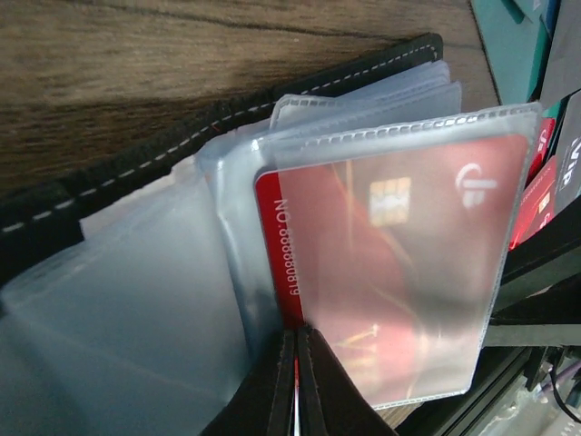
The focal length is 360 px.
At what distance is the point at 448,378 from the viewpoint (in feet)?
0.357

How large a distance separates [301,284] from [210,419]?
0.039 metres

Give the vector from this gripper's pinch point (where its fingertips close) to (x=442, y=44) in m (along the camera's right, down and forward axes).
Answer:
(0.042, -0.086, 0.007)

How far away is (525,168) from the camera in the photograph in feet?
0.235

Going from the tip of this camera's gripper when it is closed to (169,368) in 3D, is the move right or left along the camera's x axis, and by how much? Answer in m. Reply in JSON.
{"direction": "left", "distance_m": 0.026}

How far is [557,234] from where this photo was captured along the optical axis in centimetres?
9.2

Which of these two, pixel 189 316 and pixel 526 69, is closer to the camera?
pixel 189 316

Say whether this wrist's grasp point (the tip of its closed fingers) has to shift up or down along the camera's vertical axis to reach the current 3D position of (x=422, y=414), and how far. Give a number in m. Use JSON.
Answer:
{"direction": "down", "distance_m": 0.090}

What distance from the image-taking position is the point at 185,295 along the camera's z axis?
6.9cm

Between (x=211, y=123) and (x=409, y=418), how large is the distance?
0.230 meters

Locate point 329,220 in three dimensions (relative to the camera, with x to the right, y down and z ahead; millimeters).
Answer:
(7, 0, 75)

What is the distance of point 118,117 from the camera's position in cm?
5.7

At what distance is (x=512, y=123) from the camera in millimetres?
67

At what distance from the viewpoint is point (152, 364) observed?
0.070m

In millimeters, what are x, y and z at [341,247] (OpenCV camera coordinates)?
(11, 6, 79)

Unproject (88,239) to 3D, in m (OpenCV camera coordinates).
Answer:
(-0.033, 0.003, 0.056)

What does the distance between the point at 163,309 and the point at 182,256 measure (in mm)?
11

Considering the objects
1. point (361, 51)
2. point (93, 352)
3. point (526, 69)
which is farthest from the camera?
point (526, 69)

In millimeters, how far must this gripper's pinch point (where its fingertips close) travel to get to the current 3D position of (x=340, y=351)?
13

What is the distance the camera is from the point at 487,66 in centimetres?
12.1

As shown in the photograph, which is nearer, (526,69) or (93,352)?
(93,352)

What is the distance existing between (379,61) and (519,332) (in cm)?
8.7

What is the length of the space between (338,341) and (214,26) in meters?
0.079

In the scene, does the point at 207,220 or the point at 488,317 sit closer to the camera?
the point at 207,220

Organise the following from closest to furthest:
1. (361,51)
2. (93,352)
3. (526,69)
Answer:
(93,352), (361,51), (526,69)

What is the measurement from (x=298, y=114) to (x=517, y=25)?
0.107m

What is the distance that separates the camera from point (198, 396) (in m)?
0.080
